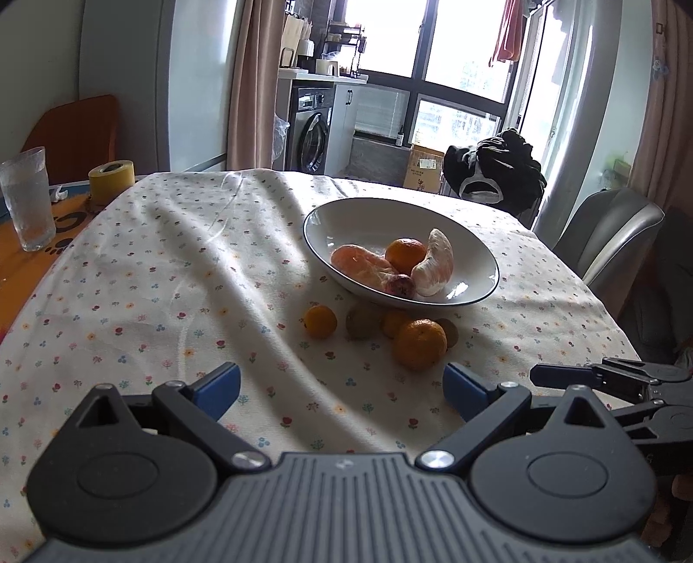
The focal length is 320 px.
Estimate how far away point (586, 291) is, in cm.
38.2
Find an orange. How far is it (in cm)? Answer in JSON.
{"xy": [419, 344], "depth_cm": 22.1}
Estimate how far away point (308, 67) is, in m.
1.663
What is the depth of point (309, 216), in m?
0.328
